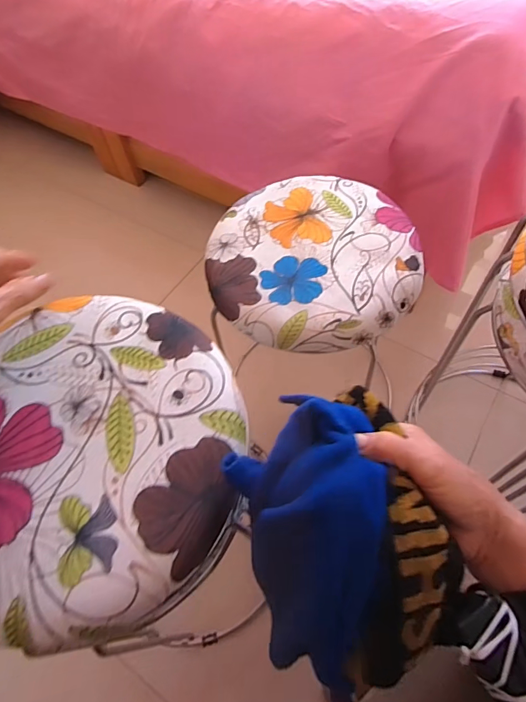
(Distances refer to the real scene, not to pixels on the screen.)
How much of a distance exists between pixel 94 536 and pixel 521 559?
287mm

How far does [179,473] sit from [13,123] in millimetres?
1553

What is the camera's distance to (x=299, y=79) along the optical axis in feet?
2.339

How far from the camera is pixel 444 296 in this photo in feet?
3.058

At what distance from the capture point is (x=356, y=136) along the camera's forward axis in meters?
0.708

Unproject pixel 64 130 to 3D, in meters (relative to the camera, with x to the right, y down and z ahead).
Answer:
(-0.602, -0.669, 1.286)

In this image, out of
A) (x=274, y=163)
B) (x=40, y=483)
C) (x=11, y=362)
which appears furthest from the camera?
(x=274, y=163)

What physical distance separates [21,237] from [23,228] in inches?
1.44

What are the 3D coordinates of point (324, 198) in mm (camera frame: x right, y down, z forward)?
(84, -209, 578)

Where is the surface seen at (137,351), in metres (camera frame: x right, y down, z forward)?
(-0.111, 0.000, 0.380)

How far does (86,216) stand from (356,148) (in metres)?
0.816

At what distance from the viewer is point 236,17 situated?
0.731 m

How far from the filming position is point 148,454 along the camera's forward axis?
0.334 m

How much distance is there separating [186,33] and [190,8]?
3.9 centimetres

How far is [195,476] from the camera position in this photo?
1.064 ft

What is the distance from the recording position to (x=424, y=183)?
701 mm

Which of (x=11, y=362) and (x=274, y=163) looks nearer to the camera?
(x=11, y=362)

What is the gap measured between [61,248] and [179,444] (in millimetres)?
990

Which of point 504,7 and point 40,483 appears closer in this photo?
point 40,483

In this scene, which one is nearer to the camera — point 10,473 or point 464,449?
point 10,473

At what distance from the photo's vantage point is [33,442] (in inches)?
13.45

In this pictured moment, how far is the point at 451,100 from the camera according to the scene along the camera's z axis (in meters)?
0.614

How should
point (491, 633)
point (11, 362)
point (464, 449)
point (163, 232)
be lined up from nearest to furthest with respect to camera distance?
1. point (491, 633)
2. point (11, 362)
3. point (464, 449)
4. point (163, 232)
